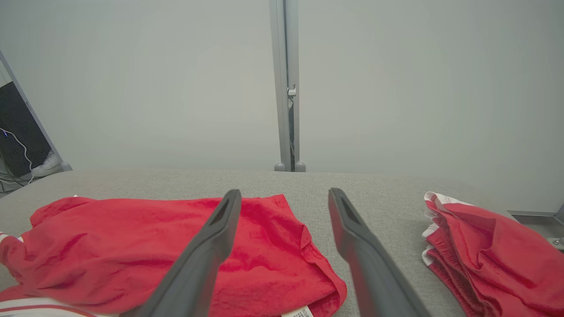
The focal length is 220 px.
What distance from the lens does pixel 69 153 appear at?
907mm

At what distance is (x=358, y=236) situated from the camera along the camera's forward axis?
7.7 cm

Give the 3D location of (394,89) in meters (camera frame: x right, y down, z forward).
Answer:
(0.324, -0.251, 0.617)

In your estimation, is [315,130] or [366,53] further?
[315,130]

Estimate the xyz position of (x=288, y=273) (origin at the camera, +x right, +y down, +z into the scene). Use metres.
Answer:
(0.008, 0.105, 0.233)

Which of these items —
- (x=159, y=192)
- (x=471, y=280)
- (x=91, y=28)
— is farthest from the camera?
(x=91, y=28)

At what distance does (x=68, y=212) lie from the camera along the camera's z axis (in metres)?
0.296

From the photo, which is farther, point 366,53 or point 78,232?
point 366,53

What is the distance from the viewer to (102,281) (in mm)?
212

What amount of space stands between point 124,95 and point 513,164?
1.321 meters

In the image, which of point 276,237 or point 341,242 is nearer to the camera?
point 341,242

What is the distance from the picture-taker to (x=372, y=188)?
0.407 meters

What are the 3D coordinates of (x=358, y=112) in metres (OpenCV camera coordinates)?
(0.237, -0.196, 0.669)

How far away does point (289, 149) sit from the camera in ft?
2.521

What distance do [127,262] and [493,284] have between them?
1.162 ft

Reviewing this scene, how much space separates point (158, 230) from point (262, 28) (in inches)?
22.60

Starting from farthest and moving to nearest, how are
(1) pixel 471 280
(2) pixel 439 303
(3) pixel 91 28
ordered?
(3) pixel 91 28
(2) pixel 439 303
(1) pixel 471 280

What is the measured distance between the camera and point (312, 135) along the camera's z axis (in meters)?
0.732

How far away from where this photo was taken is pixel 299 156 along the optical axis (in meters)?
0.782

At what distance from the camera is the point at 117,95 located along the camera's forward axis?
74.3cm

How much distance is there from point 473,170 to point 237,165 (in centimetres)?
81.4

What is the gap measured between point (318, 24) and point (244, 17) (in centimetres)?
20.0

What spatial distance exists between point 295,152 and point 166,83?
480 millimetres
